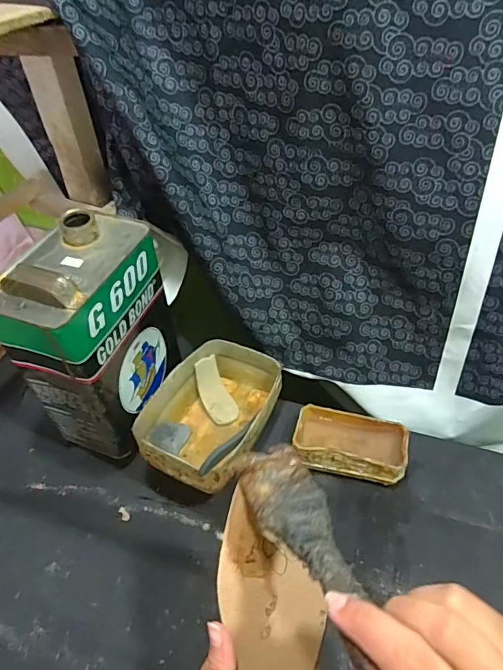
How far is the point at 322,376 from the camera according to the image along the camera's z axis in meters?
0.700

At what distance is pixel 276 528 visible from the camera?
0.244 meters

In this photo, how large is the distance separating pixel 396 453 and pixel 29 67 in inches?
26.32

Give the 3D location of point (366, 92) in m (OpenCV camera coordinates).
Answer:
(0.118, -0.249, 0.486)

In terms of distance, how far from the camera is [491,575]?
0.484 m

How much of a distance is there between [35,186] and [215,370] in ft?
1.433

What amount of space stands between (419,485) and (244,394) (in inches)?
9.44

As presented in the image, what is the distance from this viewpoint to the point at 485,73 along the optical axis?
44.5 centimetres

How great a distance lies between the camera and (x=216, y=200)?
25.44 inches

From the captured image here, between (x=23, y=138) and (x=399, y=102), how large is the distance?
0.613m

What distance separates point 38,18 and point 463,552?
70.4 cm

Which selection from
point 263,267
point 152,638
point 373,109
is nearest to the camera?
point 152,638

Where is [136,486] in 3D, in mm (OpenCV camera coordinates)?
(-144, 190, 591)

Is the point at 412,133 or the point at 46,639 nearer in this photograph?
the point at 46,639

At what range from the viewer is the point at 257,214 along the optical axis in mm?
647

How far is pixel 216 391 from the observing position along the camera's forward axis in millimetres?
622

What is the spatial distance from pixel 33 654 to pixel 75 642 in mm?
38

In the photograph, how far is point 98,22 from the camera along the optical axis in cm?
51.4

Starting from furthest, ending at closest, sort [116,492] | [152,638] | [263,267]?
[263,267]
[116,492]
[152,638]

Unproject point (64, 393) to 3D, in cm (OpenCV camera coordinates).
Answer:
(-20.3, 6.4, 51.5)

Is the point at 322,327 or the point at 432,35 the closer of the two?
the point at 432,35

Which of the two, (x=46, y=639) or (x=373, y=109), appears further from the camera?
(x=373, y=109)

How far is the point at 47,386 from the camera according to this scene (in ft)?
1.675
